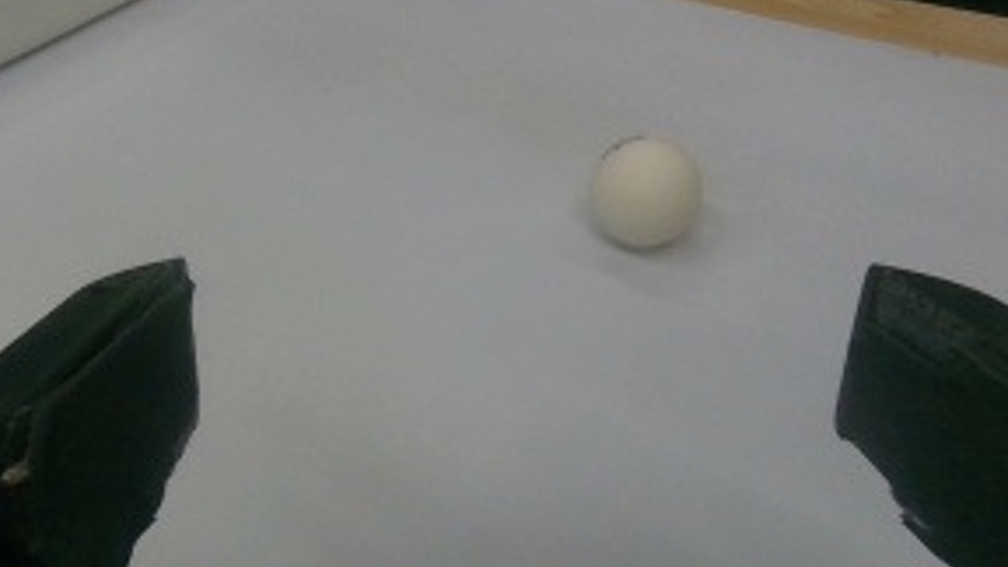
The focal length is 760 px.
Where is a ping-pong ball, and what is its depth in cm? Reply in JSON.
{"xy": [649, 180], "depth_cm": 26.5}
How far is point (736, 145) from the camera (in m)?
0.335
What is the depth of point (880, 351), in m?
0.083
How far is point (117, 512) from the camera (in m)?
0.072
